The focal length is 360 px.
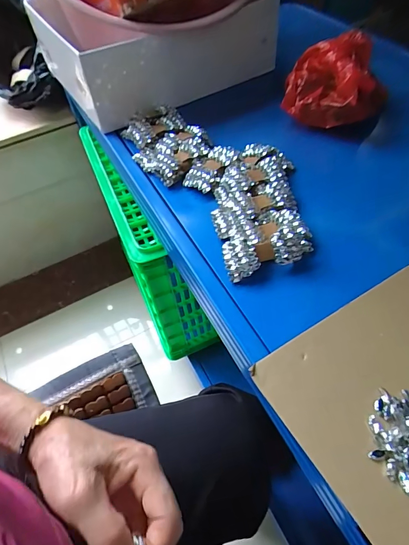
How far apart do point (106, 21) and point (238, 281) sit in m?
0.437

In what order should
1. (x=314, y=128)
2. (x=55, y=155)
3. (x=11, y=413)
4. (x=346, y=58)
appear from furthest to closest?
(x=55, y=155) > (x=314, y=128) > (x=346, y=58) > (x=11, y=413)

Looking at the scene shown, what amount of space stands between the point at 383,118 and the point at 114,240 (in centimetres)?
96.6

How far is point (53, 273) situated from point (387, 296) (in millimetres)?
1107

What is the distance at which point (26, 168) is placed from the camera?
40.51 inches

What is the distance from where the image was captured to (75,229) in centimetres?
125.5

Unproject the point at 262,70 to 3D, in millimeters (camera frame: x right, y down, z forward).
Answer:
(111, -386, 681)

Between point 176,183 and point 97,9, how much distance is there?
0.289 m

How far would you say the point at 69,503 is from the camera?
21.0 centimetres

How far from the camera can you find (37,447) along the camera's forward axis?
9.45 inches

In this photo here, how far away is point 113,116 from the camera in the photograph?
2.457 ft

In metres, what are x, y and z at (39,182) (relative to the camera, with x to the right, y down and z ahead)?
(-0.498, -0.271, 1.083)

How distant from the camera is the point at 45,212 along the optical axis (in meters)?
1.170

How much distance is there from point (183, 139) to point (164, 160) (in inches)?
2.11

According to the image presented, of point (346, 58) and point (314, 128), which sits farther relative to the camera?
point (314, 128)

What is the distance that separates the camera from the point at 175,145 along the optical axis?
526mm

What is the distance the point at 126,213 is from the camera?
66.7cm

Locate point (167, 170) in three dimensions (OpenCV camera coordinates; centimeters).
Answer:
(-5.0, -14.0, 49.0)

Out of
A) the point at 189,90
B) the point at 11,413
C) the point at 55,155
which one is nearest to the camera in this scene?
the point at 11,413

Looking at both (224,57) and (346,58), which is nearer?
(346,58)

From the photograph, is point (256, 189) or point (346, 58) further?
point (346, 58)

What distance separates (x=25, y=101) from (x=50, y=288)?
0.596 metres

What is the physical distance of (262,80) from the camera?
2.288 ft
